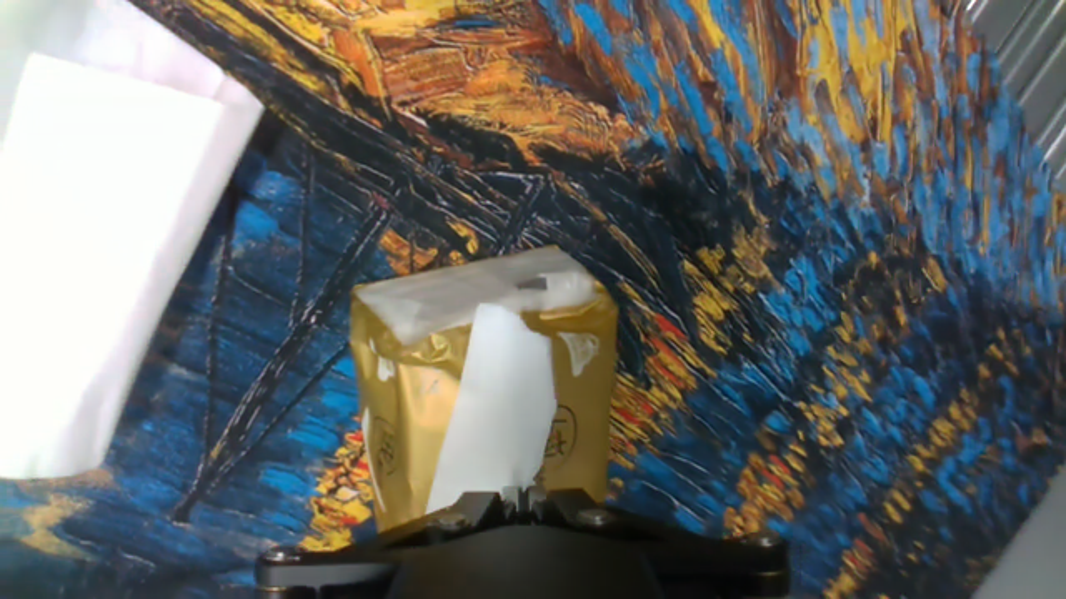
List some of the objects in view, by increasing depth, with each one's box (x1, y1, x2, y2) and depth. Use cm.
- white box: [0, 23, 262, 478]; 22.0 cm
- gold wrapped package: [351, 248, 618, 531]; 25.0 cm

